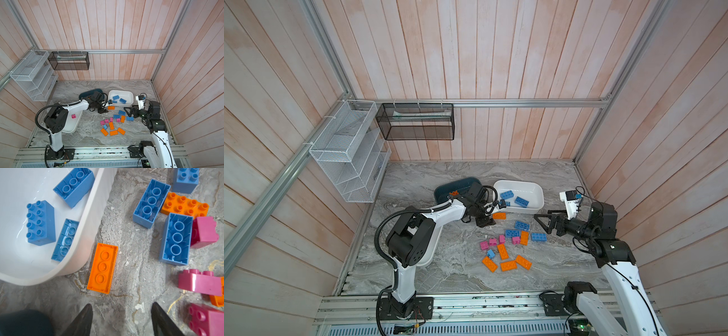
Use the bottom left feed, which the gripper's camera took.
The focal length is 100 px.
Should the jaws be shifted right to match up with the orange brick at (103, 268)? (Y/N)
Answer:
N
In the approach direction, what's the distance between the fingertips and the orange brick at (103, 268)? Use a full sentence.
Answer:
Ignoring sideways offset, the orange brick at (103, 268) is ahead of the fingertips along the gripper's pointing direction by 5.9 centimetres.
